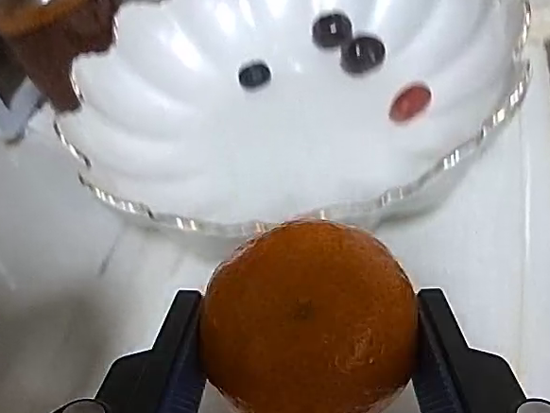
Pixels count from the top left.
What does the orange seen at (307, 330) measure across?
[1] 81 mm
[2] 153 mm
[3] 42 mm
[4] 22 mm

[3] 42 mm

Could you estimate how far the orange seen at (307, 330) is from the camera?
[1] 99 mm
[2] 347 mm
[3] 228 mm
[4] 150 mm

[1] 99 mm

